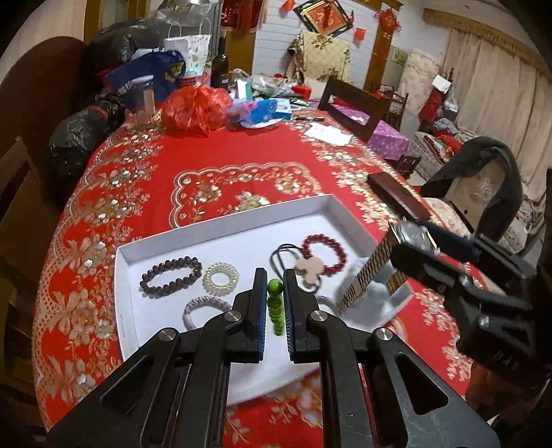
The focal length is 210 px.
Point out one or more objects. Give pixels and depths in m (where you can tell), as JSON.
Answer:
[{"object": "green bead bracelet", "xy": [275, 300]}, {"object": "white tray", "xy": [224, 241], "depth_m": 0.291}, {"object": "beige flower", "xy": [309, 269], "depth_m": 0.262}, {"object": "white braided band", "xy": [204, 307]}, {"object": "dark bead bracelet", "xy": [171, 276]}, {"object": "red bead bracelet", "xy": [324, 253]}]

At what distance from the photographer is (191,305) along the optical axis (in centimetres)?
21.4

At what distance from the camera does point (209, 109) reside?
513 mm

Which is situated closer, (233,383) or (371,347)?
(371,347)

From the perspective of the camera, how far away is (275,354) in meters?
0.20

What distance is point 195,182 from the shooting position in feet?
1.24

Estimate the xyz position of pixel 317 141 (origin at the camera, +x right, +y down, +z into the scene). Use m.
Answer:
(0.127, -0.240, 0.566)

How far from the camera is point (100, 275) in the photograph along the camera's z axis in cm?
22.3

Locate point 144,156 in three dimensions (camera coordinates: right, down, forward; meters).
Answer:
(-0.313, -0.168, 0.430)

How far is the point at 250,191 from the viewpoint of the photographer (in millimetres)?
376

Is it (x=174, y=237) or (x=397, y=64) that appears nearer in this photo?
(x=174, y=237)

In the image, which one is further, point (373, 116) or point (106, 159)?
point (373, 116)

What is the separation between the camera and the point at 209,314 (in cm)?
21.6

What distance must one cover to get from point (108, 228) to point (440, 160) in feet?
9.53

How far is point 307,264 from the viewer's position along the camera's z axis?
26.6cm

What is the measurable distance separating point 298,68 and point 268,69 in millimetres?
375

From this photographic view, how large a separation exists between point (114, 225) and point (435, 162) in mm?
2893

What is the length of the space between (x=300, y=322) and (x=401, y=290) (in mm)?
235
